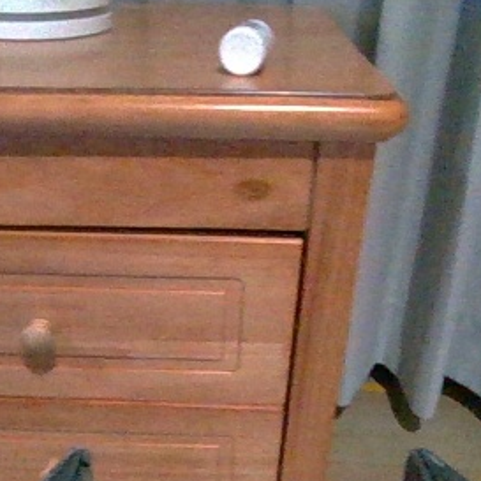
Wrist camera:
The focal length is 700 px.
### i wonder if the small white medicine bottle at <247, 46> is wider than 2 cm
Yep

